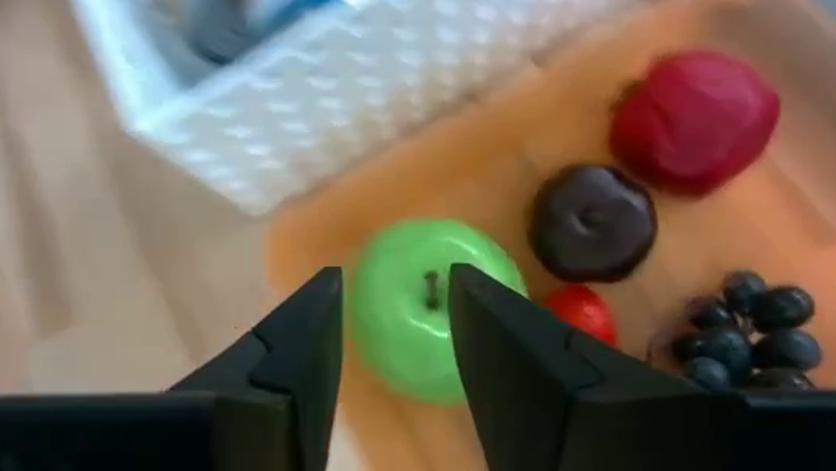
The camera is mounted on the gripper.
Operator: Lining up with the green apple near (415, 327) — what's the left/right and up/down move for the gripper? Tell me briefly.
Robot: 1.2 cm right and 5.6 cm down.
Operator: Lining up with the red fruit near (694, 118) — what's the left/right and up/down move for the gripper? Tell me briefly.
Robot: 13.1 cm right and 1.7 cm up.
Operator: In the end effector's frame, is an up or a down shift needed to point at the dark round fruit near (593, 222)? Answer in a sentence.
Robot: It's down in the gripper's frame.
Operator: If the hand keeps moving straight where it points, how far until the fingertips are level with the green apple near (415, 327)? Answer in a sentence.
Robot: That'd be 7.2 cm.
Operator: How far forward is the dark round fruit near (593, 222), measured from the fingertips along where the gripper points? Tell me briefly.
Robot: 10.4 cm forward.
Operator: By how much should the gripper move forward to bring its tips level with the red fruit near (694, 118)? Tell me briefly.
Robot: Estimated 11.5 cm.
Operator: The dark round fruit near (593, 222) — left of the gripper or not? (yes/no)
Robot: no
